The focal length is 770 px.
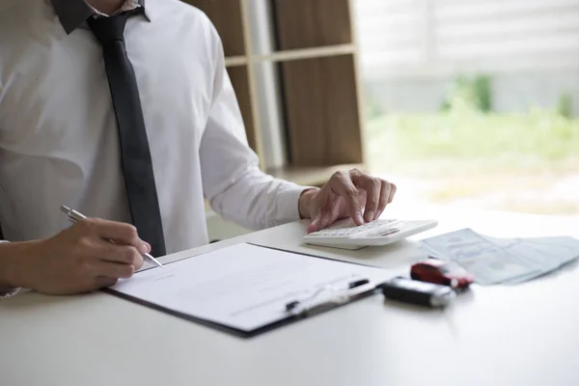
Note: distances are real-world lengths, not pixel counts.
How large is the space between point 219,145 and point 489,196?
79.3 inches

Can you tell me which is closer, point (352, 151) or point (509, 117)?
point (352, 151)

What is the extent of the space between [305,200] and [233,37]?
46.0 inches

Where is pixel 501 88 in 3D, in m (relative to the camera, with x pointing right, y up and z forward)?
(0.90, 0.44, 3.27)

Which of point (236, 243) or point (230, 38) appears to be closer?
point (236, 243)

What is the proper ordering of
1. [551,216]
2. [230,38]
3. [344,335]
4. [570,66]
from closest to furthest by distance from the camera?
[344,335] → [551,216] → [230,38] → [570,66]

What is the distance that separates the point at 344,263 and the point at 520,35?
2212mm

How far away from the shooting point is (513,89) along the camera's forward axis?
322 centimetres

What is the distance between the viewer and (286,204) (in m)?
1.49

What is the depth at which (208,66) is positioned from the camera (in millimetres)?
1697

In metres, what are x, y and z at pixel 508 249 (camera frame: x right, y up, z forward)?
(0.29, -0.08, 1.03)

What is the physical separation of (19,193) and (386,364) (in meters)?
0.96

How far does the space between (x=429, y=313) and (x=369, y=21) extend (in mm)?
2707

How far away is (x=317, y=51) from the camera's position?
2.58m

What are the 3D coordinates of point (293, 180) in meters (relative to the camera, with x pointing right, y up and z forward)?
(0.01, 0.04, 2.59)

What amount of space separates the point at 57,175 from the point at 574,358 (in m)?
1.03

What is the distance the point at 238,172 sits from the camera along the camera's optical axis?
1.72 meters

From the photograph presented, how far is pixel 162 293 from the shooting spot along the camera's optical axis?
0.98 meters

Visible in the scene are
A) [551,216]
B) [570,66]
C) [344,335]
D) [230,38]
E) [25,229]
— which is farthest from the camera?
[570,66]

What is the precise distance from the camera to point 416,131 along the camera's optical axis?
3646 millimetres

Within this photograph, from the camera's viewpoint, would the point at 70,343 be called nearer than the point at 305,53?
Yes

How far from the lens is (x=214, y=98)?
1.74 m

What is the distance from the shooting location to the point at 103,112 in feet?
4.77
